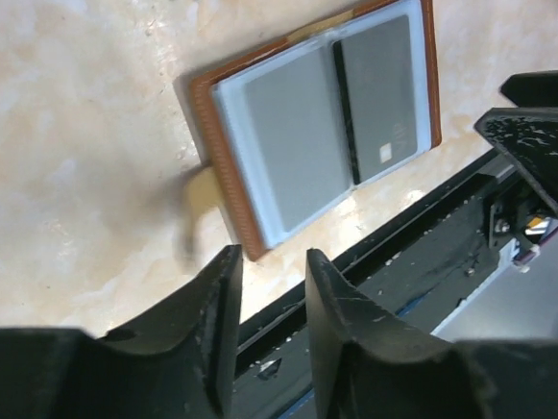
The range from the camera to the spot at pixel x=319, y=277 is 11.3 centimeters.
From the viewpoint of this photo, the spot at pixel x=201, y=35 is 17.8 centimeters away.
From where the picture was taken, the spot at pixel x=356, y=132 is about 23.8 centimeters away.
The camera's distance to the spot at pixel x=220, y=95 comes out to 18.4 centimeters.
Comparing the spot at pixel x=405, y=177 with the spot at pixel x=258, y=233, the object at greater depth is the spot at pixel x=405, y=177.
